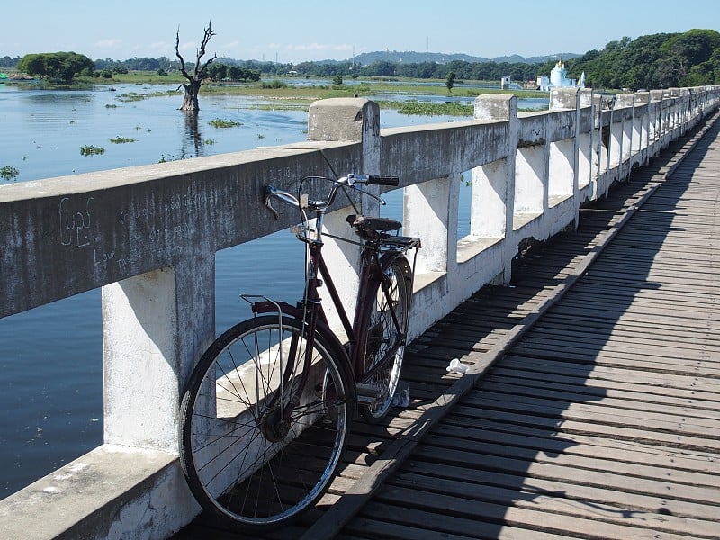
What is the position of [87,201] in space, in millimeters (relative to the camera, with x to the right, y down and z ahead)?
(-868, -220, 3055)

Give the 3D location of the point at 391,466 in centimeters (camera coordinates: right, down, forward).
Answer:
(14, 86, 420)

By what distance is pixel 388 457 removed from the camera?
429cm

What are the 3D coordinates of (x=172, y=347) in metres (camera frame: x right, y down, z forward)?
(-0.69, 0.29, 3.54)

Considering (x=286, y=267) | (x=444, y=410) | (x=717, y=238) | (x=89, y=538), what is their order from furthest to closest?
(x=286, y=267) > (x=717, y=238) > (x=444, y=410) > (x=89, y=538)

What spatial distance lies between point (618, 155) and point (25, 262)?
1496 cm

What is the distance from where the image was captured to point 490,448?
4543 millimetres

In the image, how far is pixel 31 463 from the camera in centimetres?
733

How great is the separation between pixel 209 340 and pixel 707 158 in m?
21.0

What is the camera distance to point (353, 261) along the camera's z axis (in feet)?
17.3

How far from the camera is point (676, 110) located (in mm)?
27891

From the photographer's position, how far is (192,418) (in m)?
3.40

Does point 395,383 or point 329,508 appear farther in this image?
point 395,383

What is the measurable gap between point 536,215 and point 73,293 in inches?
289

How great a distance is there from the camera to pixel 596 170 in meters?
14.4

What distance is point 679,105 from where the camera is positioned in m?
28.4

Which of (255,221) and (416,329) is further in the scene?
(416,329)

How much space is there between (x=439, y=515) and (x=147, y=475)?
1206mm

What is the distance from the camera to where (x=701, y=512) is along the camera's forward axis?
12.8ft

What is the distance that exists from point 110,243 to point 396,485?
1.70 meters

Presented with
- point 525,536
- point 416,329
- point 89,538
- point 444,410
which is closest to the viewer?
point 89,538

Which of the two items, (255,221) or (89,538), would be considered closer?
(89,538)

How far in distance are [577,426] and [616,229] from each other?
22.2 feet
